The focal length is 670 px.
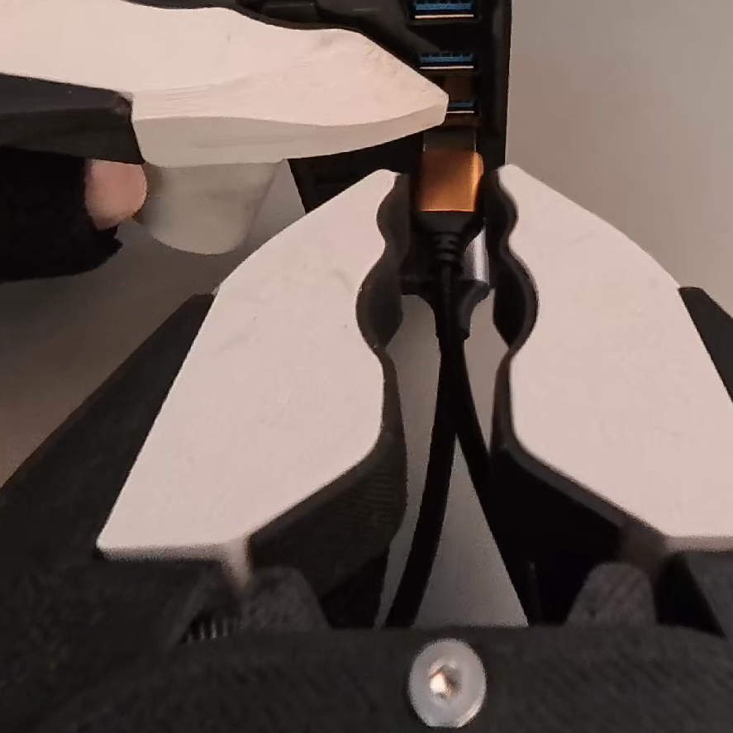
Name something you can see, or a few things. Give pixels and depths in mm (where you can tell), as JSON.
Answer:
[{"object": "black cable", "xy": [440, 414]}, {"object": "orange USB plug", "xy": [444, 182], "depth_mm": 131}]

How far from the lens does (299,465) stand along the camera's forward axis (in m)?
0.077

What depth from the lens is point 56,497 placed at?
0.254ft

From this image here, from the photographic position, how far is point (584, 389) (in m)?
0.079

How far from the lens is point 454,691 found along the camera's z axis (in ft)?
0.195

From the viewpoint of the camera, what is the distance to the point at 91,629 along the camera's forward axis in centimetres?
6.8

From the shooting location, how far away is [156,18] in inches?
4.26
